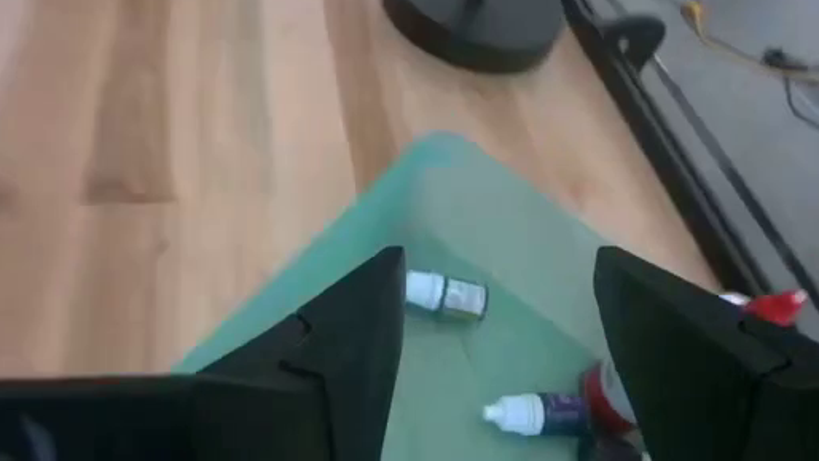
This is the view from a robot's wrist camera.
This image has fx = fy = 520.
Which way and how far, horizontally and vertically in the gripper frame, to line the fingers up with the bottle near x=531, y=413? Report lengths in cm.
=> You'd move 2.4 cm right and 12.3 cm down.
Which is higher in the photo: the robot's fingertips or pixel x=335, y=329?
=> In the photo, the robot's fingertips appear higher than pixel x=335, y=329.
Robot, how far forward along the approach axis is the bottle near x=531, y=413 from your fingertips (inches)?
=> It's 3.2 in.
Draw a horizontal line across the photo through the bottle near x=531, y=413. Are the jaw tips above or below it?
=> The jaw tips appear above the bottle near x=531, y=413 in the photo.
